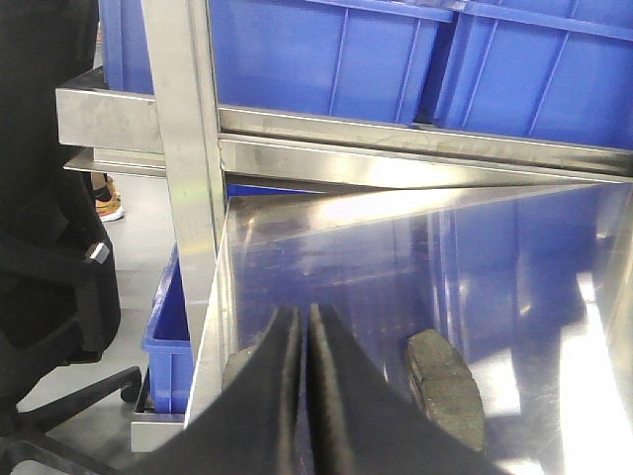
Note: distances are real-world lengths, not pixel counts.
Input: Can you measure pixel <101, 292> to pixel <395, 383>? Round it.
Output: 72 cm
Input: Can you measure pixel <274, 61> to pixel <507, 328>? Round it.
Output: 46 cm
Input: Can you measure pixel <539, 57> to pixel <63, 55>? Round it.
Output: 71 cm
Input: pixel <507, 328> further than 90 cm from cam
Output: no
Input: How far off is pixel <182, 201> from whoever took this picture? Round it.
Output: 60 cm
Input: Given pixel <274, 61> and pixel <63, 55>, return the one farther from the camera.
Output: pixel <63, 55>
